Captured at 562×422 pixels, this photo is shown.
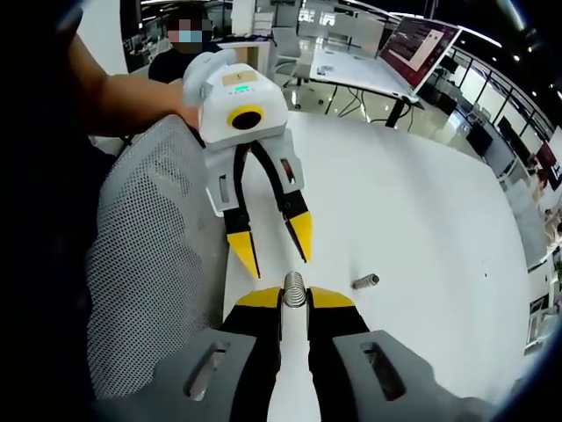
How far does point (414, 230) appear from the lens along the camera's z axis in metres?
0.296

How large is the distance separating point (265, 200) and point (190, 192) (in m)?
0.125

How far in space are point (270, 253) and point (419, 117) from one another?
3728 mm

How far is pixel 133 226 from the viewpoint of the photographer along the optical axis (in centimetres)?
13.9

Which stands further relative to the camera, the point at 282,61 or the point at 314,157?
the point at 282,61

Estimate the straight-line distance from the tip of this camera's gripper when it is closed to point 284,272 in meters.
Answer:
0.125

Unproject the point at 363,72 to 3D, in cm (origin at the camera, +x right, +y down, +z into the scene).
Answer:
(19.6, -35.1, 35.9)

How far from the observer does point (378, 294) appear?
233 millimetres

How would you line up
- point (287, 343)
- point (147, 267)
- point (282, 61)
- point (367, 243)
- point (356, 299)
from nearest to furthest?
point (147, 267), point (287, 343), point (356, 299), point (367, 243), point (282, 61)

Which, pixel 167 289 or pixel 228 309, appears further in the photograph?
pixel 228 309

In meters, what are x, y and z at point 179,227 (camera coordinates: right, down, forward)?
(-0.131, 0.023, 0.197)

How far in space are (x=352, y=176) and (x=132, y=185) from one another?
0.360 m

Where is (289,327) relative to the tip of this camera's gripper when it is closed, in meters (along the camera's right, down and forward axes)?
(-0.003, 0.093, 0.080)

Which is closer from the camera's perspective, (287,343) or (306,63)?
(287,343)

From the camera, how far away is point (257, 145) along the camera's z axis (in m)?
0.166

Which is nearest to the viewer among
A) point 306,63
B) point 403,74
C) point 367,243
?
point 367,243

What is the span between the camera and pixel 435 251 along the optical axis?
27.6 centimetres

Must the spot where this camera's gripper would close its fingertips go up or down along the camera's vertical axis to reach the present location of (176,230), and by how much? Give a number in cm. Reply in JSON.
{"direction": "up", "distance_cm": 3.5}

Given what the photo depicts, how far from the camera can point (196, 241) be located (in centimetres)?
22.5

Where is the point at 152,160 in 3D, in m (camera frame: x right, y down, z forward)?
(-0.147, -0.052, 0.158)

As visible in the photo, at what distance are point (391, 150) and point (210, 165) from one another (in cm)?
44.6

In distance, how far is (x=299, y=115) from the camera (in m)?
0.457

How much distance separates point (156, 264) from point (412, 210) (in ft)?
1.419

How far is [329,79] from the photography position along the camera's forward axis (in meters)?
0.322

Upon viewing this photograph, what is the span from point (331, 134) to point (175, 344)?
50.1 centimetres

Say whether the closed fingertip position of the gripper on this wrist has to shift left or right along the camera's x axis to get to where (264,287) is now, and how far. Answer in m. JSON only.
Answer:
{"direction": "left", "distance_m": 0.035}

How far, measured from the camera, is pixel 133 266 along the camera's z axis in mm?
131
